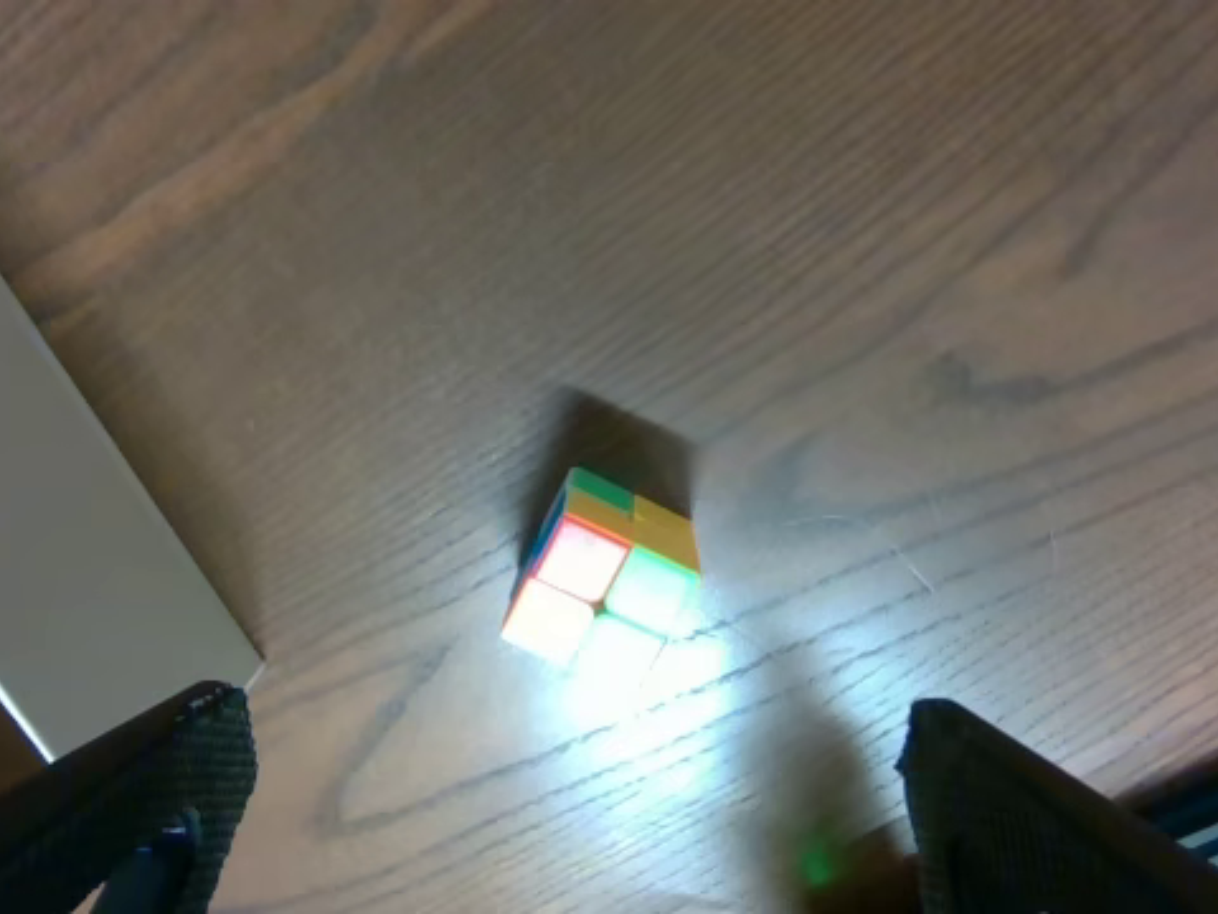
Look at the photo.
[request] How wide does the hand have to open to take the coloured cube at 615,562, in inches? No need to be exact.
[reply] 2 inches
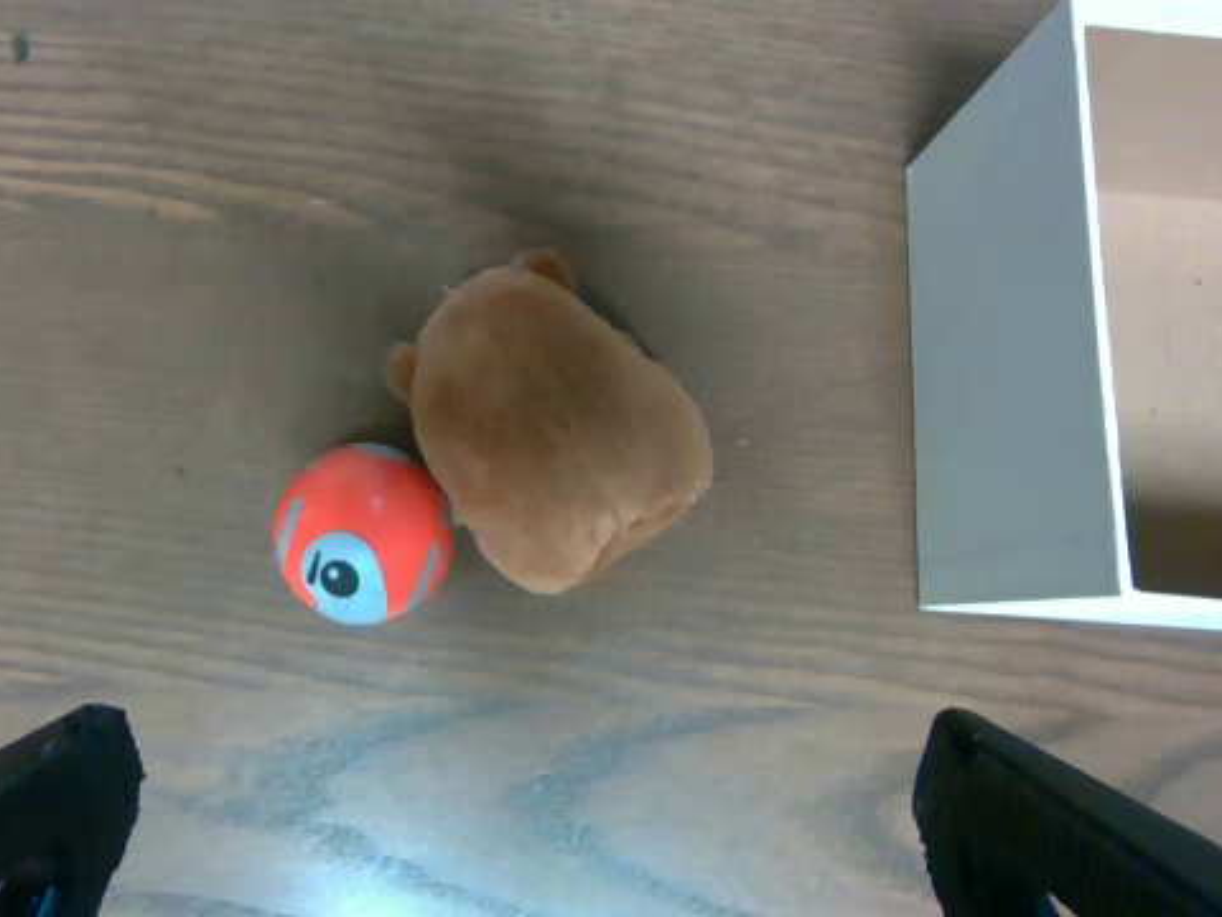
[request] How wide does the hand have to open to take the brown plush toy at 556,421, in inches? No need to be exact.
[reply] 3 inches
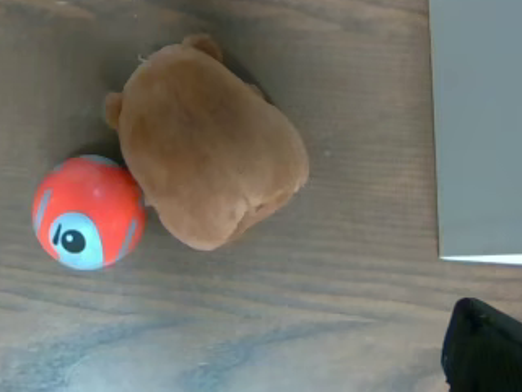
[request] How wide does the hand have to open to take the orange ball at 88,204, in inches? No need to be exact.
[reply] 2 inches
